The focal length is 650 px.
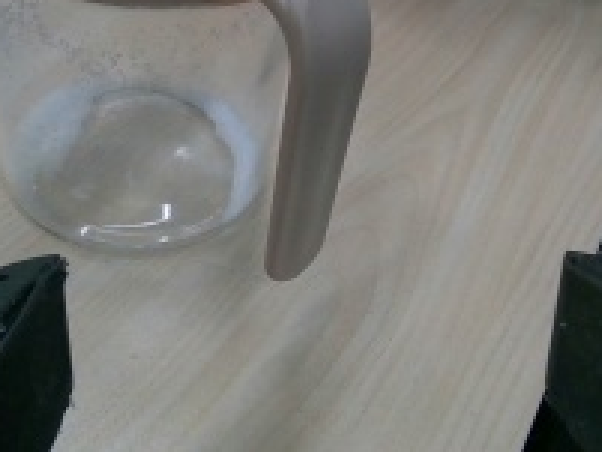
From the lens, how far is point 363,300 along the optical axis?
181mm

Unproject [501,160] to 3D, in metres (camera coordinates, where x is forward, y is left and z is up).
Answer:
(0.239, -0.072, 0.024)

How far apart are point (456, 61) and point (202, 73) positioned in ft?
0.546

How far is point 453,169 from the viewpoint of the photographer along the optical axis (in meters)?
0.229

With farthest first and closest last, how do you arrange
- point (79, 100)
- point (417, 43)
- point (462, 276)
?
point (417, 43), point (462, 276), point (79, 100)

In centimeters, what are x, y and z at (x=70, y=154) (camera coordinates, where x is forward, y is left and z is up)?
(15.6, 5.7, 1.8)

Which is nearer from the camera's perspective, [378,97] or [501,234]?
[501,234]

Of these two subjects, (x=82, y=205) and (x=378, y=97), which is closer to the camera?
(x=82, y=205)

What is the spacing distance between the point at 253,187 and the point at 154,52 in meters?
0.058

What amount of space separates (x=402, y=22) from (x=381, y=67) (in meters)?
0.041

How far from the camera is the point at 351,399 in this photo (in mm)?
161

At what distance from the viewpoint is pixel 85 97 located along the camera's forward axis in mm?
143

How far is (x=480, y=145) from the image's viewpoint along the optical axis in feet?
0.796

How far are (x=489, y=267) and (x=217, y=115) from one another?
0.324 feet

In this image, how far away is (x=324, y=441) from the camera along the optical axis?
5.98 inches

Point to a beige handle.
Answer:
[312,94]

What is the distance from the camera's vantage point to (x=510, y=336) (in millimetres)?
184

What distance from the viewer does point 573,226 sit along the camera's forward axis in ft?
0.730
